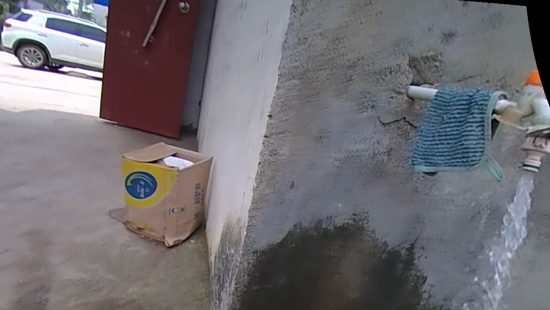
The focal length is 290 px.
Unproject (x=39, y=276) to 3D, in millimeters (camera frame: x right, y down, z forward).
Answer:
(-648, 335, 807)

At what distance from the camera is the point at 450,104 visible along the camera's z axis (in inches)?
18.65

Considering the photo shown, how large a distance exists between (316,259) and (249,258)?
156 millimetres

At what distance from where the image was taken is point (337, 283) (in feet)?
2.30

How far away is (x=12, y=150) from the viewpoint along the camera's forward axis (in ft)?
5.12

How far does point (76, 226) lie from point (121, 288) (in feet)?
1.13

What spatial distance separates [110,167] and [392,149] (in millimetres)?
1506

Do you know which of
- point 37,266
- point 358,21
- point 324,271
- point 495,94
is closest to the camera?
point 495,94

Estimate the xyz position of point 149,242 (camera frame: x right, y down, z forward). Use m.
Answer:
(-0.448, 0.313, 1.051)

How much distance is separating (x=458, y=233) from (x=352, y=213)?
1.011 feet

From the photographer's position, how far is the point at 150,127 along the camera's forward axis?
7.844 feet

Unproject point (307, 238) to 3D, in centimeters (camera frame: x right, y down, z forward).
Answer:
(7.0, 18.0, 63.7)

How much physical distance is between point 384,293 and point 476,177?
1.188ft

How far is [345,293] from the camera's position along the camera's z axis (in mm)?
715

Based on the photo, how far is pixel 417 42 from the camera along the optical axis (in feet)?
1.85

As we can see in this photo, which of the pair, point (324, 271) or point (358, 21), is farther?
point (324, 271)

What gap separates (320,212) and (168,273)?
1.953ft

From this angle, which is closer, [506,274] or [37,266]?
[506,274]

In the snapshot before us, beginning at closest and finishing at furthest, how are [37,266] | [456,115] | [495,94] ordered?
[495,94] → [456,115] → [37,266]

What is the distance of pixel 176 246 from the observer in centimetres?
107.0

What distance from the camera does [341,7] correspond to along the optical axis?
524mm

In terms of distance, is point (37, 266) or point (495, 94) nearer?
point (495, 94)

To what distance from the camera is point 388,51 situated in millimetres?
559
